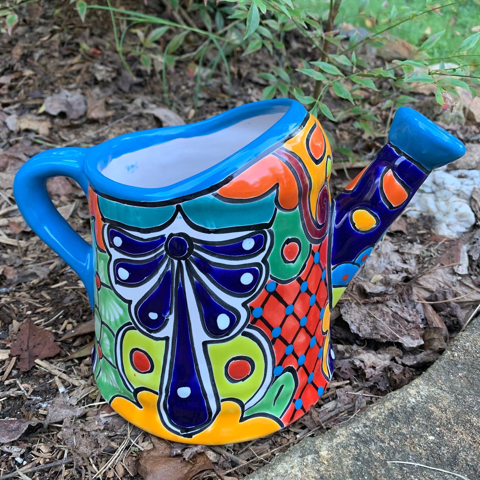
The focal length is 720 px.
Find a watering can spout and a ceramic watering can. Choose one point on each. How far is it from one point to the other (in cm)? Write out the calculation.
Watering can spout: at (385, 190), depth ≈ 48.8 cm
Ceramic watering can: at (222, 260), depth ≈ 44.5 cm
Gap in the image plane ≈ 11.8 cm
Depth gap = 48.8 - 44.5 = 4.3 cm
Straight-line distance = √(gap in the image plane² + depth gap²) = √(11.8² + 4.3²) = 12.6 cm
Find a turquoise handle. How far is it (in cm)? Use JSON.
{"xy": [49, 214], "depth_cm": 52.7}
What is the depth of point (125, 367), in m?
0.497
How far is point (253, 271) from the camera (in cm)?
45.2
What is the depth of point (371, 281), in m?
0.648
